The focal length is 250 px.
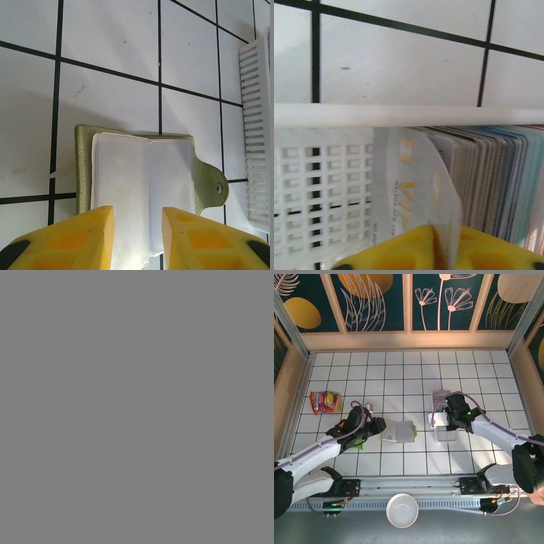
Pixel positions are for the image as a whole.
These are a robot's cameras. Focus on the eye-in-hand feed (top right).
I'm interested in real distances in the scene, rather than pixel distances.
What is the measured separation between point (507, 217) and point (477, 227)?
19 mm

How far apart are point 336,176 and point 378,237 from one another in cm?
4.1

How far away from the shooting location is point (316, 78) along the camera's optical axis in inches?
4.87

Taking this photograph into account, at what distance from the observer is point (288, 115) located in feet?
0.394

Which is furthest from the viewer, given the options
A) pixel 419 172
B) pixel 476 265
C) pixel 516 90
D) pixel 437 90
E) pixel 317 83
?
pixel 516 90

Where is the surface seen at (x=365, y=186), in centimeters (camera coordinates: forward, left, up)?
(14.5, 2.4, -2.9)

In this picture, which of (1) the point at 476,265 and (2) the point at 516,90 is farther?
(2) the point at 516,90

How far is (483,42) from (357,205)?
125mm

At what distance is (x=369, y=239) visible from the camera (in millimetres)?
152

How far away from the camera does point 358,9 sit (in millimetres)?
125

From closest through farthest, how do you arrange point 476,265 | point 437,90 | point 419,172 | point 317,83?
point 476,265, point 419,172, point 317,83, point 437,90

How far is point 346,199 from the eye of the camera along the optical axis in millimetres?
142

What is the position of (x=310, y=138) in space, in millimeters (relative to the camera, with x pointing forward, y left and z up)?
(127, 47, -2)

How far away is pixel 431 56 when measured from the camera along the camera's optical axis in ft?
0.474

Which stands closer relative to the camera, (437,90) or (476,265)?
(476,265)

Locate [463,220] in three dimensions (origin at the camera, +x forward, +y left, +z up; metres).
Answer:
(0.103, -0.023, -0.036)

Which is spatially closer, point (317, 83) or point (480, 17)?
point (317, 83)

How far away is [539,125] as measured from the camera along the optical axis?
0.146m

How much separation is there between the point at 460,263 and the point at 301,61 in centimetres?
10.7

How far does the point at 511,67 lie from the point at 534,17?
3.9cm

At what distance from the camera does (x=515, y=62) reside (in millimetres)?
171

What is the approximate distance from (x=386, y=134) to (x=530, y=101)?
0.123 metres

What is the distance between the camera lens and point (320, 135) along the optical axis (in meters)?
0.129
